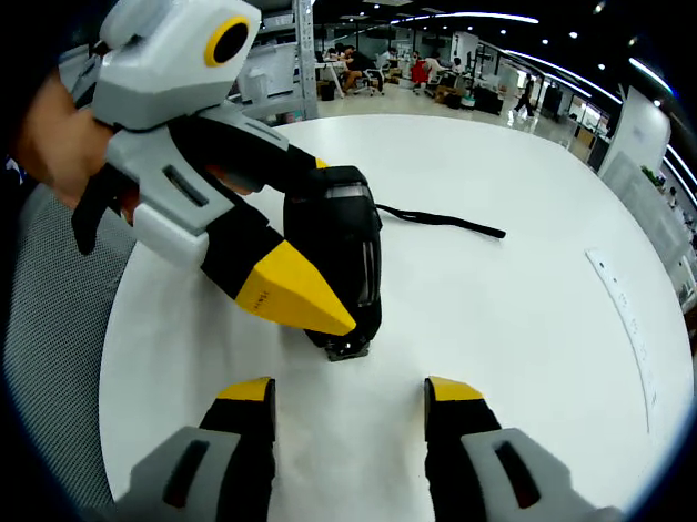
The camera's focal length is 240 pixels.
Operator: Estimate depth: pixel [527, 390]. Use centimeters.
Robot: The range from the camera to pixel [527, 390] is 10.7 cm.
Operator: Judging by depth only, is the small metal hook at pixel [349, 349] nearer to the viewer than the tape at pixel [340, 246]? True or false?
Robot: false
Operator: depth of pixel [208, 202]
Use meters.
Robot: The z-distance from the camera to pixel [208, 202] is 0.075 m.
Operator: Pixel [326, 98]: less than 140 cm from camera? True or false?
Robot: false
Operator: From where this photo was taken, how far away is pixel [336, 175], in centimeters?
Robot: In camera coordinates, pixel [336, 175] has a depth of 10.9 cm.
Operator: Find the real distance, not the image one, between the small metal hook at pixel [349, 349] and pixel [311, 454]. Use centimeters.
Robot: In the real scene, the small metal hook at pixel [349, 349] and pixel [311, 454] are separated by 6.8 cm, point to point.
